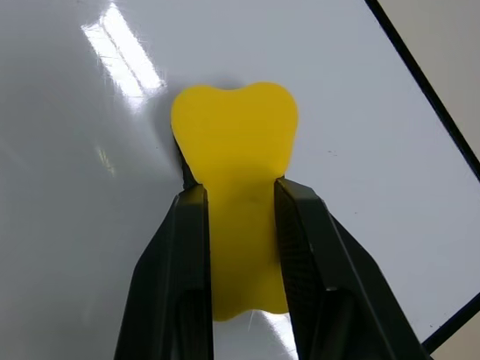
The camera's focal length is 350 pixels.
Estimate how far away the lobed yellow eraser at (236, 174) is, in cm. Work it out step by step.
Physical span ~ 6.2 cm
Endpoints: (232, 89), (245, 312)
Span in pixels = sqrt((245 - 232)**2 + (312 - 89)**2) = 223 px
Depth = focal length * physical span / span in pixels = 350 * 6.2 / 223 = 9.7 cm
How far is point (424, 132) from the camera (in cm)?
13.0
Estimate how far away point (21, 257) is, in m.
0.103
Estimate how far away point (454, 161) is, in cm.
13.2
